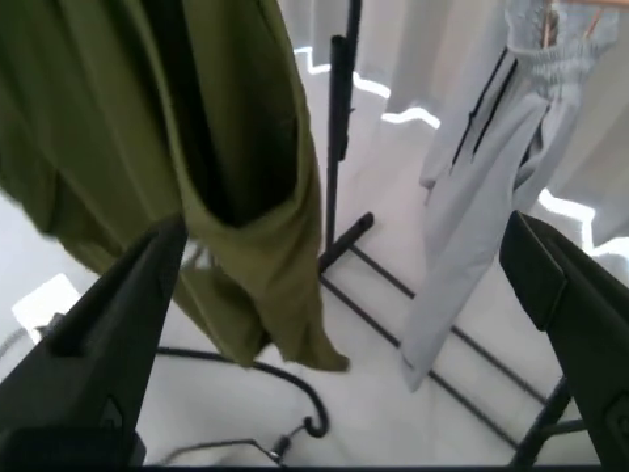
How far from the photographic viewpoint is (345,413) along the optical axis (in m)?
1.073

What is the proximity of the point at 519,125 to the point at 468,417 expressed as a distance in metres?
0.876

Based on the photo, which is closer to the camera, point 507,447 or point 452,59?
point 507,447

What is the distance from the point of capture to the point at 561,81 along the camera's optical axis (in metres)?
0.365

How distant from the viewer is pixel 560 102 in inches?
14.59

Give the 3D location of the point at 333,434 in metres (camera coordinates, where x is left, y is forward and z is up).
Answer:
(-0.046, 1.047, -0.492)

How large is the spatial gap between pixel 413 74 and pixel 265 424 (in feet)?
3.923

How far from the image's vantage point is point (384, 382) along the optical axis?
1113mm

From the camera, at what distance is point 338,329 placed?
1.179 meters

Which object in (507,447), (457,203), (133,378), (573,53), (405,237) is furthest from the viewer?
(405,237)

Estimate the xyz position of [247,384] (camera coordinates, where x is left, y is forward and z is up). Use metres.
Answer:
(0.178, 1.101, -0.387)

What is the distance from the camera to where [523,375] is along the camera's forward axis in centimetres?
112.5

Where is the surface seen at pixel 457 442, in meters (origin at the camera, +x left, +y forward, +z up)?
(-0.354, 1.041, -0.510)

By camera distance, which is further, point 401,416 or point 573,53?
point 401,416

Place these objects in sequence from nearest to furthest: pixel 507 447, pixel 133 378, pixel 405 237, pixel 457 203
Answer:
pixel 133 378 < pixel 457 203 < pixel 507 447 < pixel 405 237

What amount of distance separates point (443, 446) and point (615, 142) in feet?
3.001

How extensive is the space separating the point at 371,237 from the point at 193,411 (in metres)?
0.708

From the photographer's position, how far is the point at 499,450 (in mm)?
1031

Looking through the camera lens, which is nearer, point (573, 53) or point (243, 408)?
point (573, 53)

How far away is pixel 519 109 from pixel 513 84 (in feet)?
0.135

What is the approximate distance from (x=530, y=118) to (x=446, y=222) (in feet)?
0.928

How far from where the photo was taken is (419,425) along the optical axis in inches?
41.70

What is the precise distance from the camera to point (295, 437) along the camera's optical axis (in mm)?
1040
